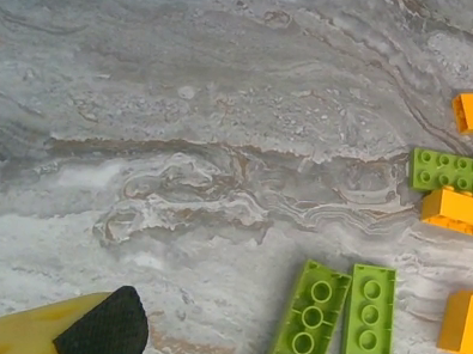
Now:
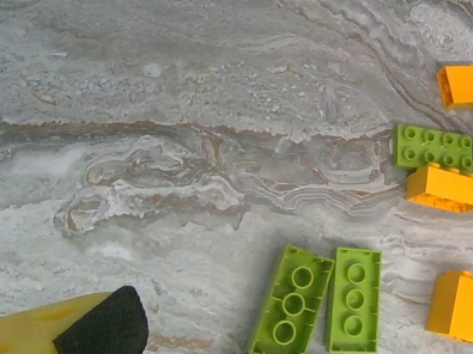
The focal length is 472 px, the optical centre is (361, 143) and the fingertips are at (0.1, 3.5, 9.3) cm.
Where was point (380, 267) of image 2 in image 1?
[394, 284]
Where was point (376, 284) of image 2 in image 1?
[391, 300]
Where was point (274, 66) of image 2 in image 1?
[299, 90]
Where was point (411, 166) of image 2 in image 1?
[426, 189]
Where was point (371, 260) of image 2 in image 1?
[386, 277]
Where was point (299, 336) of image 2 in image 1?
[317, 348]
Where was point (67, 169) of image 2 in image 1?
[107, 182]
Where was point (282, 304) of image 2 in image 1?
[301, 316]
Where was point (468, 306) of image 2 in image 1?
out of view
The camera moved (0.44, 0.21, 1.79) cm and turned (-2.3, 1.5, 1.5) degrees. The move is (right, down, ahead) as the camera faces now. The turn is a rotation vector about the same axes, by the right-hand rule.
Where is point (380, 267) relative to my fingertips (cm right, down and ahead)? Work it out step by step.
Match in image 1: (394, 284)
Lens distortion: small
Without the rotation = (394, 284) rotated by (2.3, -1.5, -1.5) degrees = (385, 263)
Shift in x = 385 - 380 = 5 px, too small to triangulate
Depth by eye ~ 30.8 cm
Right of the camera = (x - centre x) * depth / focal length = (380 - 361) * 30.8 / 472 = 1.2 cm
Down from the camera = (y - centre y) * depth / focal length = (267 - 143) * 30.8 / 472 = 8.1 cm
Offset = (right, down, depth) - fingertips = (1.2, 8.1, 30.8) - (0.1, 3.5, 9.3) = (1.1, 4.6, 21.5) cm
Between the fingers? no
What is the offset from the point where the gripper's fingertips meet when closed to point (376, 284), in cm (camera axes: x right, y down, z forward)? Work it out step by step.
Match in image 1: (391, 300)
Lens distortion: small
Without the rotation = (391, 300) rotated by (2.3, -1.5, -1.5) degrees = (382, 278)
Shift in x = 382 - 376 = 6 px, too small to triangulate
Depth by eye ~ 30.6 cm
Right of the camera = (x - centre x) * depth / focal length = (376 - 361) * 30.6 / 472 = 1.0 cm
Down from the camera = (y - centre y) * depth / focal length = (284 - 143) * 30.6 / 472 = 9.1 cm
Offset = (right, down, depth) - fingertips = (1.0, 9.1, 30.6) - (0.1, 3.5, 9.3) = (0.9, 5.6, 21.3) cm
Between the fingers? no
